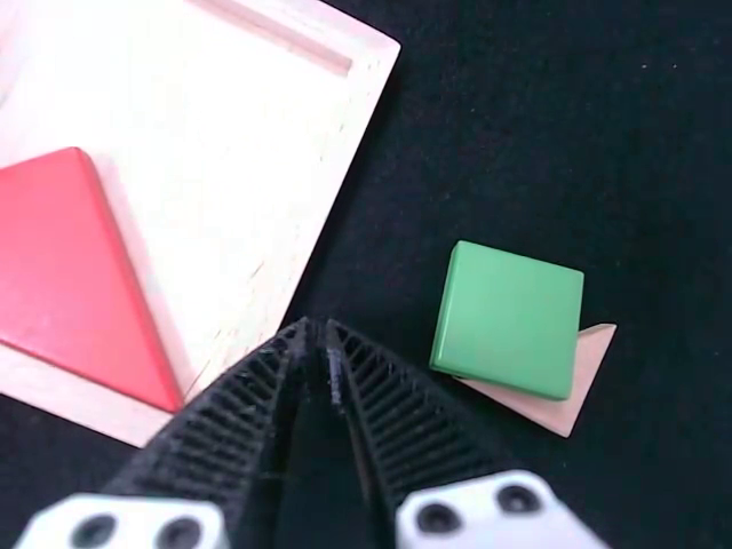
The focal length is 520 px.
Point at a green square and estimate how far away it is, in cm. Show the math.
Pixel: (508, 320)
Endpoints: (440, 303), (577, 337)
Size in pixels = √((577 - 440)² + (337 - 303)²) = 141 px
Physical size ≈ 3.6 cm
Distance from the camera = focal length · physical size / size in pixels = 520 · 3.6 / 141 = 13.3 cm
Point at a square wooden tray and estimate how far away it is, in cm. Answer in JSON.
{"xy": [247, 149], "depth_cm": 13.9}
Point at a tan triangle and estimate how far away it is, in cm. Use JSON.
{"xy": [587, 371], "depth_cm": 14.2}
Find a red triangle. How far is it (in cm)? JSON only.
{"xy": [64, 275], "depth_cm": 12.7}
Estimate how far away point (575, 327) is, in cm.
13.5
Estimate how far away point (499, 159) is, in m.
0.151
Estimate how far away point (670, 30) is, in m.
0.164
